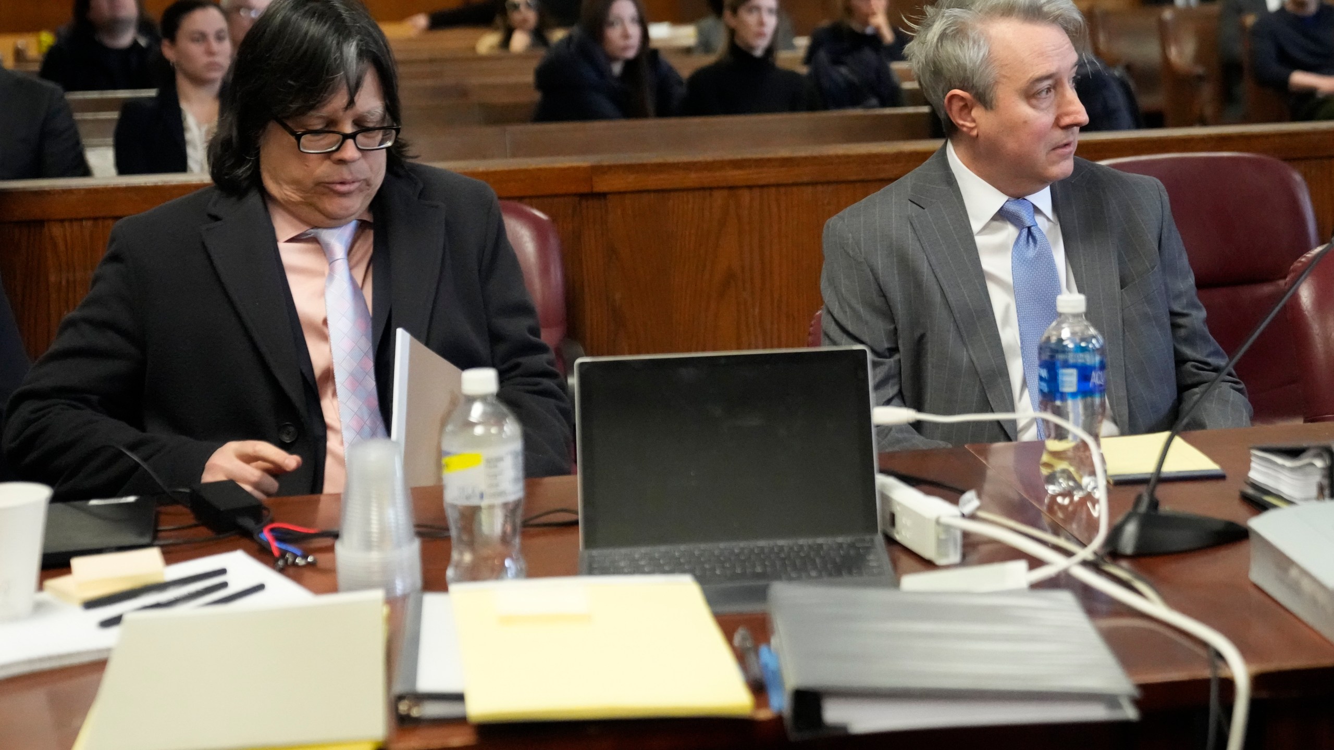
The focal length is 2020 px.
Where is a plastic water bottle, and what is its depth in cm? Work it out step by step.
Pixel: (483, 482)
Edges: (480, 367), (486, 578)
Size in pixels = √((486 - 480)² + (578 - 367)²) = 211 px
Physical size ≈ 20.7 cm
Depth = focal length × physical size / size in pixels = 2020 × 20.7 / 211 = 198.2 cm
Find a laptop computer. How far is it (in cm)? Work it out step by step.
Pixel: (730, 470)
Edges: (580, 454), (874, 483)
Size in pixels = √((874 - 580)² + (483 - 454)²) = 295 px
Physical size ≈ 29.5 cm
Depth = focal length × physical size / size in pixels = 2020 × 29.5 / 295 = 202.0 cm
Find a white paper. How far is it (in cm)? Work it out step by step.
Pixel: (422, 406)
Edges: (420, 342), (422, 486)
Size in pixels = √((422 - 420)² + (486 - 342)²) = 144 px
Physical size ≈ 15.4 cm
Depth = focal length × physical size / size in pixels = 2020 × 15.4 / 144 = 216.0 cm
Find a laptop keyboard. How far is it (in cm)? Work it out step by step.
Pixel: (747, 561)
Edges: (584, 563), (886, 558)
Size in pixels = √((886 - 584)² + (563 - 558)²) = 302 px
Physical size ≈ 29.4 cm
Depth = focal length × physical size / size in pixels = 2020 × 29.4 / 302 = 196.6 cm
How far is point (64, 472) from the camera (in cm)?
239.2
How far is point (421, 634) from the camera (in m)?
1.78
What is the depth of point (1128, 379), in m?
2.64
